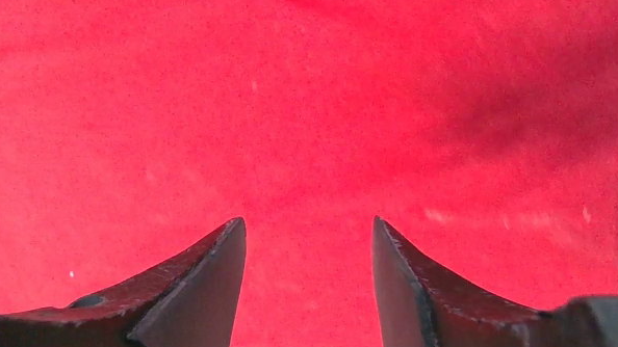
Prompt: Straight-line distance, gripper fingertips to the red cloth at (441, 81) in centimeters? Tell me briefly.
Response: About 8.6 centimeters.

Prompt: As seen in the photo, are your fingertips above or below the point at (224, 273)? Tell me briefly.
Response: The fingertips appear above the point at (224, 273) in the photo.

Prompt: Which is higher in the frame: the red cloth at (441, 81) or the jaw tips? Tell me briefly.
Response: The red cloth at (441, 81) is higher in the frame.

